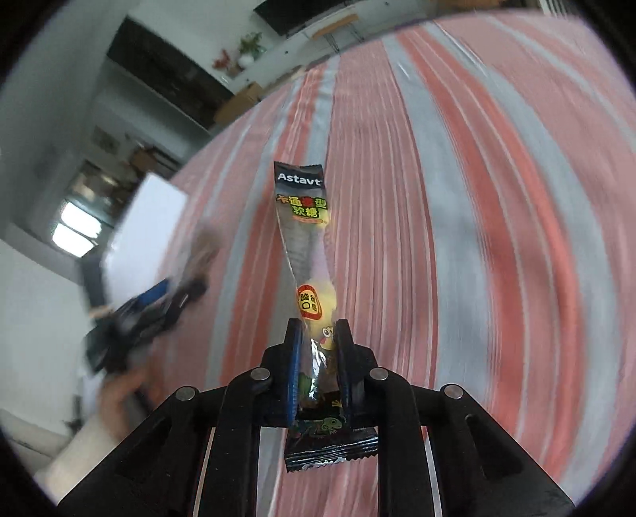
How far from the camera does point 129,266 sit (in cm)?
36.4

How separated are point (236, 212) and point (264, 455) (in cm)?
20.7

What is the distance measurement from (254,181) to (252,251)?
9.0cm

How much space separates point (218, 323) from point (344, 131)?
0.18 meters

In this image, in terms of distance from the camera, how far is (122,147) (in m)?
3.02

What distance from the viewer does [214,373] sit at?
159mm

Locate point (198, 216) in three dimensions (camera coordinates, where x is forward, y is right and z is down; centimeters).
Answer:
(29.9, -15.5, -6.5)

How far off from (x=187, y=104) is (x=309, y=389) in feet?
12.74

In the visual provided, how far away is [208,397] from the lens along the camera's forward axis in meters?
0.07

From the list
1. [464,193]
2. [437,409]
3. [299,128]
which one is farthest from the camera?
[299,128]

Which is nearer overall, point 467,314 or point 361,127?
point 467,314

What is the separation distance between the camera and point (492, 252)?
0.284ft

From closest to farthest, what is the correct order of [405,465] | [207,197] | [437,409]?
[405,465] < [437,409] < [207,197]

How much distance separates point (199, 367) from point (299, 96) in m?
0.33

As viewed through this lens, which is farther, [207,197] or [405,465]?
[207,197]

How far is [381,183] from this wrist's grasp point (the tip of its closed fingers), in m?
0.09

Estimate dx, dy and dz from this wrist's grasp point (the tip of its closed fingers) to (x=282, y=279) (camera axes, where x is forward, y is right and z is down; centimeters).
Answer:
(2.5, -2.2, -2.7)

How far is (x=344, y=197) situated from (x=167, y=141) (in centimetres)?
487.0

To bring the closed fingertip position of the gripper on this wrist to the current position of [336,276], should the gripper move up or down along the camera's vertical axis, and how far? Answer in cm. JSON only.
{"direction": "up", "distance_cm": 3.0}

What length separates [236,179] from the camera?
0.27 meters

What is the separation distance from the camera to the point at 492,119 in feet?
0.34

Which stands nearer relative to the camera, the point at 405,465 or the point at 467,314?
the point at 405,465

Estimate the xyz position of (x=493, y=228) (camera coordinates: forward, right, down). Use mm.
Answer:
(90, 81, -17)

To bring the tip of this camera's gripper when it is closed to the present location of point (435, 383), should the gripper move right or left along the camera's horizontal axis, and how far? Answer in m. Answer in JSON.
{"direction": "right", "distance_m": 0.046}

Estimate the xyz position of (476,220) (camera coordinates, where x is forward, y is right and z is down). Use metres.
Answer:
(0.096, 0.075, -0.021)

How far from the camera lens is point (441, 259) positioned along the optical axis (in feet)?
0.33

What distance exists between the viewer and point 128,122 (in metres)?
2.90
